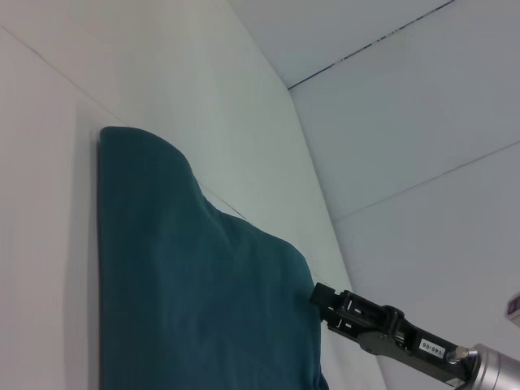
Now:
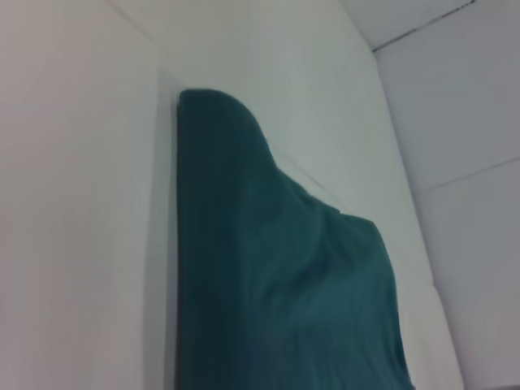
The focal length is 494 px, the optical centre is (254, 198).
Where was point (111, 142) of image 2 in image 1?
[31, 177]
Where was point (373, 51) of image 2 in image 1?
[288, 89]
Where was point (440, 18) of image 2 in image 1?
[347, 58]
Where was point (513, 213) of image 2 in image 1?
[422, 233]
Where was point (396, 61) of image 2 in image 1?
[310, 97]
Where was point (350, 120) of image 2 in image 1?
[269, 153]
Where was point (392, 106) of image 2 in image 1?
[309, 139]
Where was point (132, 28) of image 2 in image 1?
[50, 69]
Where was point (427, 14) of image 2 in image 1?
[335, 54]
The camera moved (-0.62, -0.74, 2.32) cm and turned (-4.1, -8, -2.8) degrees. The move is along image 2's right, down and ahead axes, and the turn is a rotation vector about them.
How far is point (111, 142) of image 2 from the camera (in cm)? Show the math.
In image 1: (31, 177)
Lens distortion: small
Corrected for the turn = (31, 177) rotated by (4.1, 8, 2.8) degrees = (111, 135)
Shift in y = 135 - 142 = -7 px, too small to triangulate
Depth by eye ≈ 27.8 cm
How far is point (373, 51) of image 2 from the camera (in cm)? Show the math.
In image 1: (288, 89)
Lens distortion: small
Corrected for the turn = (288, 89) rotated by (4.1, 8, 2.8) degrees = (366, 52)
Shift in x = 366 - 373 = -7 px, too small to triangulate
Depth by eye ≈ 112.6 cm
